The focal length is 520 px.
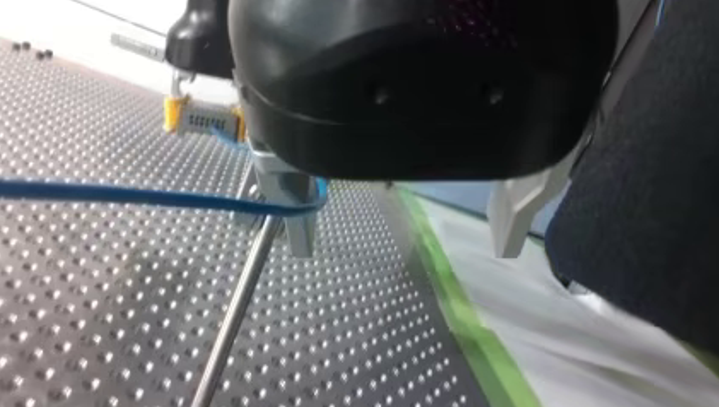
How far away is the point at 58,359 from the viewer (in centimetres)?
24.7

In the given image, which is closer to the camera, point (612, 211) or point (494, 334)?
point (494, 334)

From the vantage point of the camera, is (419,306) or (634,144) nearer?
(419,306)

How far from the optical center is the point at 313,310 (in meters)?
0.38

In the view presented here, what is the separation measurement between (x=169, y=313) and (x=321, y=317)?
108 millimetres

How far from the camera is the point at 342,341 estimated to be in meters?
0.36

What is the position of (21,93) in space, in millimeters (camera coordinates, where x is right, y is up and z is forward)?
(-358, 117, 559)

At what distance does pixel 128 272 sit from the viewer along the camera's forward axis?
333mm

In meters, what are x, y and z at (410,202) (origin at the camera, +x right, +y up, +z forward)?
(0.078, 0.001, 0.791)

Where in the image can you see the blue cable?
(127,194)

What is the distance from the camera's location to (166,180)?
1.623ft

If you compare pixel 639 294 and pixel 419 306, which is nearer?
pixel 419 306

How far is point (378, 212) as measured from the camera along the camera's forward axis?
674mm

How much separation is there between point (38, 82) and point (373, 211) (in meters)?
0.42

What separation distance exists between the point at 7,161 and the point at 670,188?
2.610ft

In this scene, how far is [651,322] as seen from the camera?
0.74m

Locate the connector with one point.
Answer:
(205, 122)

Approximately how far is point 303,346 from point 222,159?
345 millimetres

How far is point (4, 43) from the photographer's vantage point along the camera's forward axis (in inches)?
27.88
